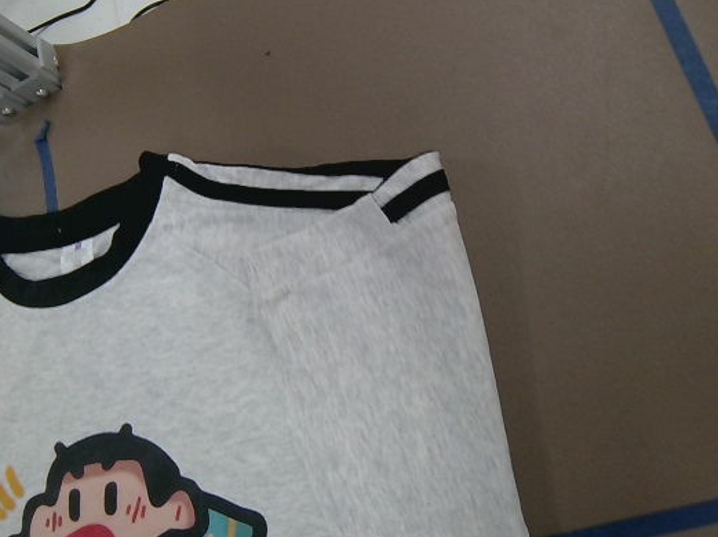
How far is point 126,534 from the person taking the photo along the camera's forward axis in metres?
0.373

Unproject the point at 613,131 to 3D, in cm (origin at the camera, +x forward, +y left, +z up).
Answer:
(32.7, -12.9, 7.0)

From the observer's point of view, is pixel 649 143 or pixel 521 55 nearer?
pixel 649 143

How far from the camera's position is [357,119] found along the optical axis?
0.381 m

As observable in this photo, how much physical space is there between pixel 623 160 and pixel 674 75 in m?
0.050

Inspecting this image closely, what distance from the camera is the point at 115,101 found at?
45.1cm

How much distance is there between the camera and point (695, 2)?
0.326 metres

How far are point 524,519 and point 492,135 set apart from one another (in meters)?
0.198

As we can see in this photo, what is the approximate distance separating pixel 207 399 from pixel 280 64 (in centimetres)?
21.5

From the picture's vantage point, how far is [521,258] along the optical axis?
0.330m

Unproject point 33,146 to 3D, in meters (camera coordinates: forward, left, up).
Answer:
(0.471, 0.241, 0.091)

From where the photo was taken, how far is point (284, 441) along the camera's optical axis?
351 mm

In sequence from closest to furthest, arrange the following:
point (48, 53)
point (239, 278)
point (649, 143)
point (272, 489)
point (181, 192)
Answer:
point (649, 143)
point (272, 489)
point (239, 278)
point (181, 192)
point (48, 53)

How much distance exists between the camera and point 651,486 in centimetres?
28.7

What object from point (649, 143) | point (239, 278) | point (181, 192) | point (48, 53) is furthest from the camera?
point (48, 53)

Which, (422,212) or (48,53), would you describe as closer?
(422,212)

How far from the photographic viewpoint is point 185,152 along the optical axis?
0.421 meters

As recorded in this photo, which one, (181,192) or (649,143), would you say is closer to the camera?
(649,143)

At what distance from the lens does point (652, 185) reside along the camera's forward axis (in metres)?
0.315

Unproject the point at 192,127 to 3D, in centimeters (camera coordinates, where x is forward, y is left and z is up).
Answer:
(42.3, 11.1, 9.4)

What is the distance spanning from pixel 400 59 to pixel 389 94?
2.2cm

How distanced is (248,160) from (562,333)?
21.6 cm

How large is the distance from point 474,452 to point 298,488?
0.100 m
